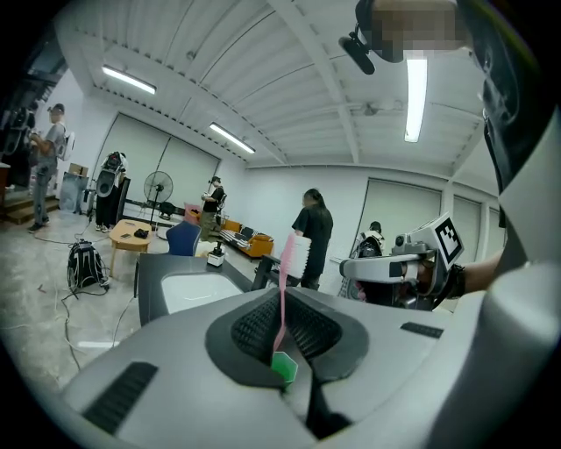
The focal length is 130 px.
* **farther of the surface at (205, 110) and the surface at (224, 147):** The surface at (224, 147)
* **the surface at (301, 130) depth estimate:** 2.29 m
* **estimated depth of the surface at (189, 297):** 0.39 m
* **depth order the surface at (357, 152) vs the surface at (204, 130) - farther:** The surface at (204, 130)
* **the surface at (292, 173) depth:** 3.63 m
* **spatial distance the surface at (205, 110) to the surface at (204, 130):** 1.01 m
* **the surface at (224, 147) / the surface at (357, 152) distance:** 4.00 m
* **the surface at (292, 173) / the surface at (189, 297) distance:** 3.73 m
